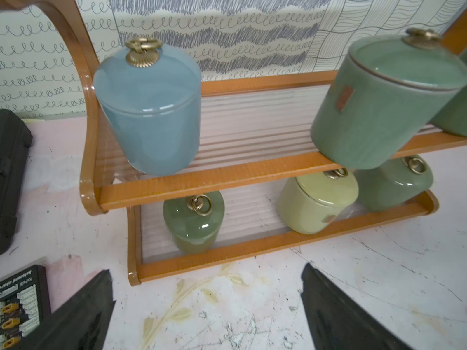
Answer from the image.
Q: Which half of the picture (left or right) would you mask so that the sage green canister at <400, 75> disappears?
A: right
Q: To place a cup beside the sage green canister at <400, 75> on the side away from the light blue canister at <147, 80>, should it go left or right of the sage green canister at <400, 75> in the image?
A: right
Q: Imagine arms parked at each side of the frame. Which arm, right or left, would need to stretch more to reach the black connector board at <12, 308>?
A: right
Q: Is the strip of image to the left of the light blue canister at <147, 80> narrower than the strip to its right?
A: yes
